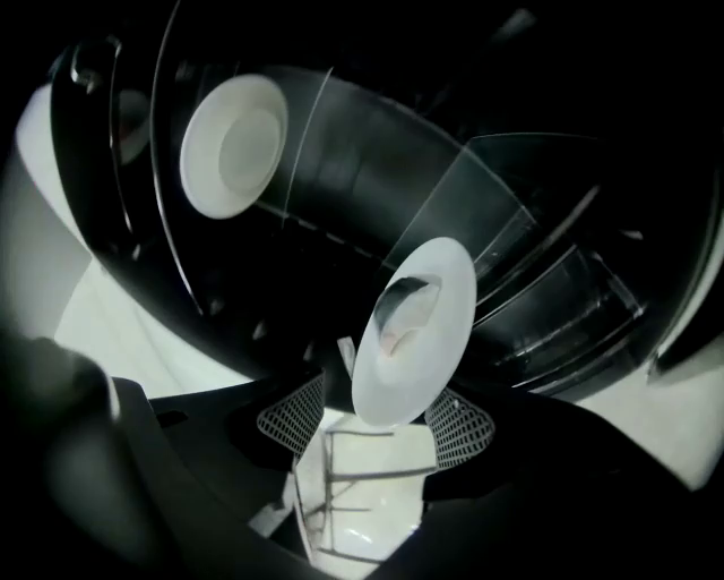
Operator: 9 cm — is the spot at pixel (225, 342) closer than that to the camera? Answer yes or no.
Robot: No
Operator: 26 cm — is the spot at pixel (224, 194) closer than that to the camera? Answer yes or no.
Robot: Yes
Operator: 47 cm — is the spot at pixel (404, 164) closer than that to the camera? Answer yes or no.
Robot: Yes
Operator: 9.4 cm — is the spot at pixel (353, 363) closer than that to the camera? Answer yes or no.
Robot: No
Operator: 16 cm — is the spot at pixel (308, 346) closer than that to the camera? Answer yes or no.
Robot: No
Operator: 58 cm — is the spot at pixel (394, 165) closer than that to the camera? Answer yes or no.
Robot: Yes
